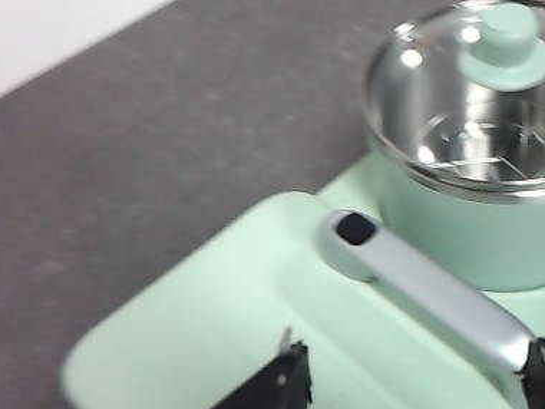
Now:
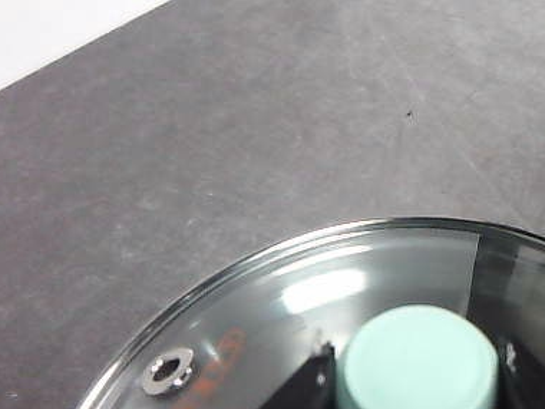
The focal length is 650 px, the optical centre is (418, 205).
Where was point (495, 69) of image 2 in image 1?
out of view
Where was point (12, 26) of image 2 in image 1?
out of view
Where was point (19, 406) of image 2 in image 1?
[295, 121]
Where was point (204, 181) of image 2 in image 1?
[391, 16]
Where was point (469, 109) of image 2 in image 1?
out of view
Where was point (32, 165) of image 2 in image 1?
[286, 1]
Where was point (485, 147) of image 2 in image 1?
out of view
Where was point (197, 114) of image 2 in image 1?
out of view
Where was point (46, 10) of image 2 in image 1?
out of view
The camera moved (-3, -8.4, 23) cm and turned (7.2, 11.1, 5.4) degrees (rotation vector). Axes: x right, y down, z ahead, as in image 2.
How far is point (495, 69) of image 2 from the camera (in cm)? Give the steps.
Same point in image 1: out of view, so can't triangulate
Depth by eye ≈ 53.6 cm
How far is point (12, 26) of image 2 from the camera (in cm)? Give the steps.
Same point in image 1: out of view, so can't triangulate
Depth by eye ≈ 49.8 cm
